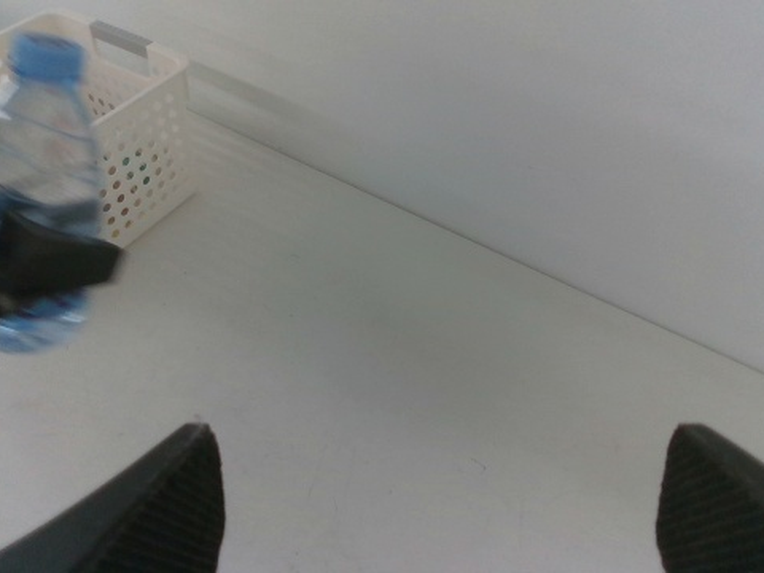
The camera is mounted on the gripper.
Moving straight along its axis, the tool tip reaches the level of the bottle at x=45, y=175 after 22.7 centimetres.
The off-center distance of the bottle at x=45, y=175 from the gripper centerline is 17.1 centimetres left.
